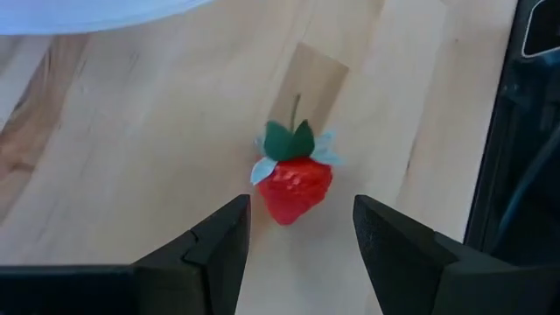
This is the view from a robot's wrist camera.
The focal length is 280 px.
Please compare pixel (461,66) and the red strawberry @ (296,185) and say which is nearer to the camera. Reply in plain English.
The closer one is the red strawberry @ (296,185).

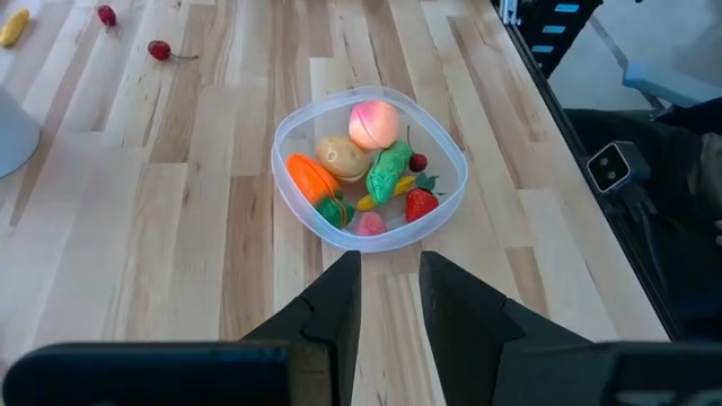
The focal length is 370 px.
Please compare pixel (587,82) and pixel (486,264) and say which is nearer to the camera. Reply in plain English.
The closer one is pixel (486,264).

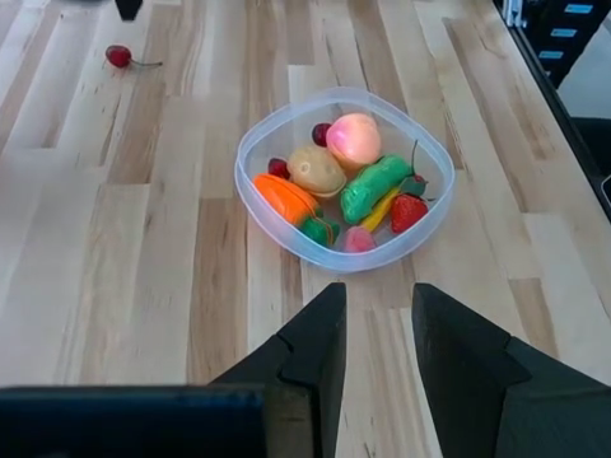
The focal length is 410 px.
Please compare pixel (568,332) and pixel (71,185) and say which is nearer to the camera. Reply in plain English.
The closer one is pixel (568,332).

